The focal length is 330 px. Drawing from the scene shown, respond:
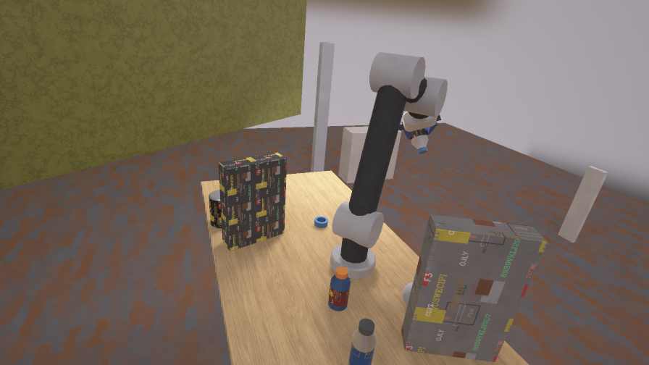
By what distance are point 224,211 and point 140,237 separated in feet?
6.018

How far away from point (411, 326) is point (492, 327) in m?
0.162

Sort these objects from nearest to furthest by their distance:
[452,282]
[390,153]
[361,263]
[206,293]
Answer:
[452,282] → [390,153] → [361,263] → [206,293]

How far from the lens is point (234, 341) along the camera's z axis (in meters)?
0.714

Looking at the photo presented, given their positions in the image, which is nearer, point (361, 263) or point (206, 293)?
point (361, 263)

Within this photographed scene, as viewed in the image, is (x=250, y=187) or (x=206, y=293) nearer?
(x=250, y=187)

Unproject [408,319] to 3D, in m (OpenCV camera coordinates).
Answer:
(0.182, 0.296, 0.718)

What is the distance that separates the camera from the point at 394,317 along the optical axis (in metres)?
0.811

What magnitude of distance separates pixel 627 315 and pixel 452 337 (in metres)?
2.222

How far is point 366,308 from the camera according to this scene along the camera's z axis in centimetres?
83.1

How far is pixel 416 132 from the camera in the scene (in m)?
1.164

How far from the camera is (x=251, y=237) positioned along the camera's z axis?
3.343 ft

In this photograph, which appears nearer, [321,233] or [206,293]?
[321,233]

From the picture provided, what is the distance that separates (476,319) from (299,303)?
1.319 ft

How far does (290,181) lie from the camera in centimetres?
146.9

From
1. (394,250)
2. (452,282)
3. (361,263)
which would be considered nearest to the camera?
(452,282)

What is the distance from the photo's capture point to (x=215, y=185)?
1378 mm

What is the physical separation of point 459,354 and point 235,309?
1.687 feet

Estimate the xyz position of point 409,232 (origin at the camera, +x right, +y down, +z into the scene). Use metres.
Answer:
(0.711, 0.415, 2.785)

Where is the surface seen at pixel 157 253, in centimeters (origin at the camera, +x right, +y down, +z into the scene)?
(-113.7, 48.6, 226.9)

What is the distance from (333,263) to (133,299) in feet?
5.006

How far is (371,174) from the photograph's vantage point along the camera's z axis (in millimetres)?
859

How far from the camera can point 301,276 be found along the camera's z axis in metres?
0.918
